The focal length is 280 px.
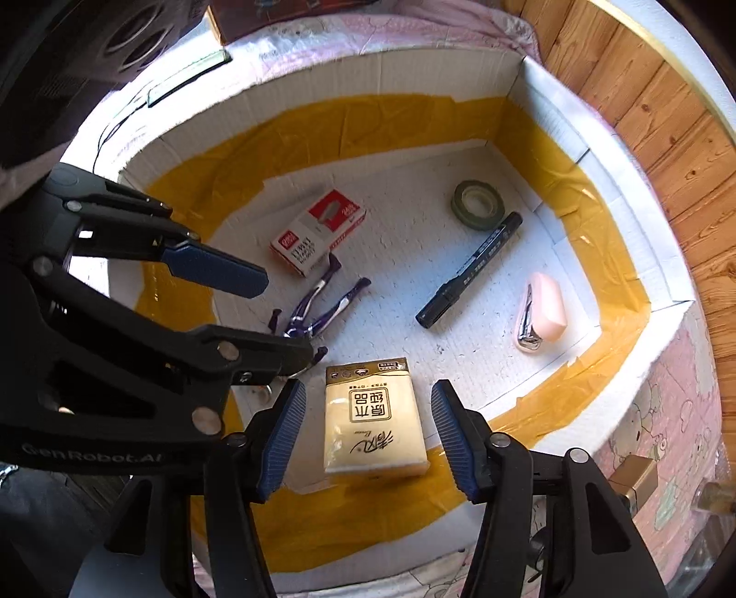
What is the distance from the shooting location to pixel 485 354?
0.202 metres

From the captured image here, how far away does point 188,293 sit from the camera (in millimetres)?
166

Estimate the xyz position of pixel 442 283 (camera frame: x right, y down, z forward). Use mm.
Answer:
(58, -22, 213)

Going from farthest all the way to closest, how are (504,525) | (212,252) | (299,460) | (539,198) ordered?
(539,198)
(299,460)
(212,252)
(504,525)

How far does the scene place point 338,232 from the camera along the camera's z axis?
20.6 centimetres

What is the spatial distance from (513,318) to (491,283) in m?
0.034

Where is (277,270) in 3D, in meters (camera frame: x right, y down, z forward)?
(-0.072, -0.033, 0.215)

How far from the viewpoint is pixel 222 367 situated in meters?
0.068

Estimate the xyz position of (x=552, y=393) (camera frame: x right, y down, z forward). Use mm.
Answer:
(120, 52, 150)

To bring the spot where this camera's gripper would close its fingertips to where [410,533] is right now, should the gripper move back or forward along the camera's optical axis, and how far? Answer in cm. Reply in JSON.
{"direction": "back", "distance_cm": 4.3}

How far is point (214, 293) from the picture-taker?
0.210 m

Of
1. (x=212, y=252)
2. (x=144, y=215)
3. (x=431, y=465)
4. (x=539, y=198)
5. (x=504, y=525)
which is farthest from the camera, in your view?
(x=539, y=198)

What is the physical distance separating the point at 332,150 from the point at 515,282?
181 mm

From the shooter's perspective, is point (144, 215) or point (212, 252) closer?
point (144, 215)

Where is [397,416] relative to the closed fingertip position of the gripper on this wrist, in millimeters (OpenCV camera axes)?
(15, 21, 18)

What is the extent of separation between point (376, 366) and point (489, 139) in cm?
24.6

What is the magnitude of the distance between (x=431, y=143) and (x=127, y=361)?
10.39 inches

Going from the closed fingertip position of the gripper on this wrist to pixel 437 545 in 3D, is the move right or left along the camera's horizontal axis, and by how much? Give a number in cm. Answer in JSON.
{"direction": "right", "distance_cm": 2.4}

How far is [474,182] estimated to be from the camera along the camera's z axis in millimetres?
222

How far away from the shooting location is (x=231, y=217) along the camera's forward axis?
0.676 feet

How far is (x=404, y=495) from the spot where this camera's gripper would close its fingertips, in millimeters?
59

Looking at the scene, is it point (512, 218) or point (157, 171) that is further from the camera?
point (512, 218)

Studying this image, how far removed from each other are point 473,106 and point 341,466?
0.278 metres

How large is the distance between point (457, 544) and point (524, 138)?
0.931 ft

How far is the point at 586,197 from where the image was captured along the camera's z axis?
158 mm

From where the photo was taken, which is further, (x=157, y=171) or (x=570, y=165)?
(x=570, y=165)

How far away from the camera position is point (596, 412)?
0.311 feet
